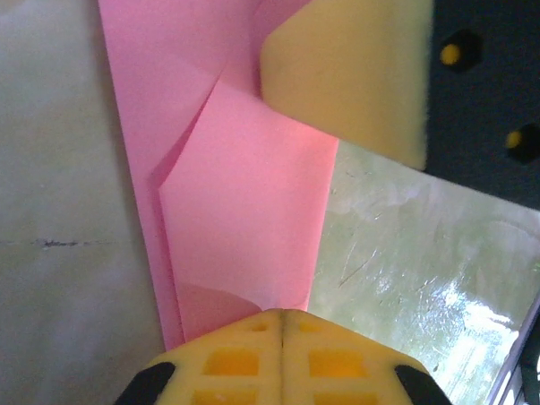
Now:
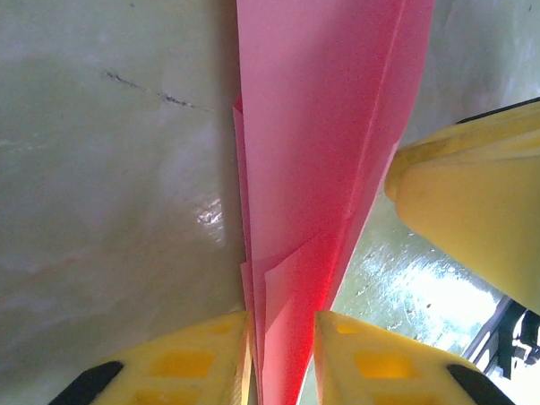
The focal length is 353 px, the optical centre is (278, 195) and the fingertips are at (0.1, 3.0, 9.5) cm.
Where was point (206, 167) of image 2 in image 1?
[120, 311]
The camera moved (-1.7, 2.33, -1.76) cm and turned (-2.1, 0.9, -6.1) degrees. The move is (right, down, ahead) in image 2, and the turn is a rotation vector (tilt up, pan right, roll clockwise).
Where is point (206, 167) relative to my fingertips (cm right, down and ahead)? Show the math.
Match in image 1: (120, 311)
Lens distortion: small
Corrected for the turn = (120, 311) rotated by (2.1, -0.9, 6.1) degrees = (104, 280)
Parallax in y = 280 − 167 = 113 px
Pixels from centre = 280 − 195 = 85 px
Depth = (focal length × move down − pixels from centre × move ahead) ÷ parallax = (353 × 2.33 − 85 × (-1.76)) ÷ 113 = (822.49 − (-149.6)) ÷ 113 = 972.09 ÷ 113 = 8.6 cm
Right of the camera = (x − centre x) × depth ÷ focal length = (206 − 278) × 8.6 ÷ 353 = -1.8 cm
Down from the camera = (y − centre y) × depth ÷ focal length = (167 − 195) × 8.6 ÷ 353 = -0.7 cm
From the fingertips = (right, down, depth) − fingertips = (-1.8, -0.7, 8.6) − (0.1, 3.0, 9.5) = (-1.9, -3.7, -0.9) cm
Between the fingers? no
